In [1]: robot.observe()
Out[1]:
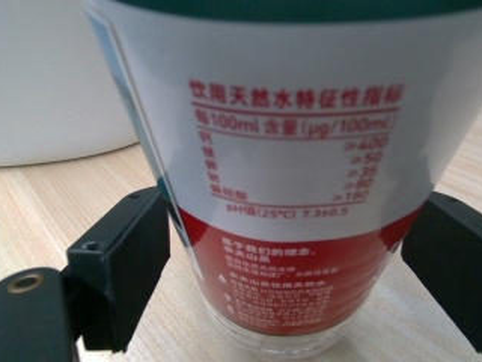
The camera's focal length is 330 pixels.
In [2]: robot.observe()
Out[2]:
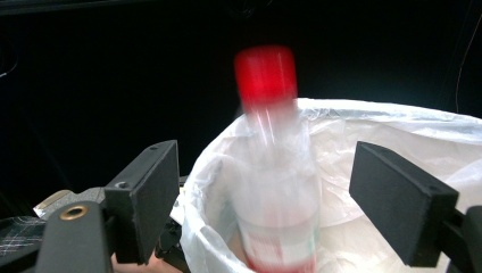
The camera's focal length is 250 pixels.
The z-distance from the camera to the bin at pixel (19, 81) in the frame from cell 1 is 15.9 cm.
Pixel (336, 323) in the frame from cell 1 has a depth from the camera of 7.7 cm.
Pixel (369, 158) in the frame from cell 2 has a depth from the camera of 8.8 cm.
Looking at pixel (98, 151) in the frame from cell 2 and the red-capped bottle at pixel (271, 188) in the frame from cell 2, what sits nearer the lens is the red-capped bottle at pixel (271, 188) in the frame from cell 2.
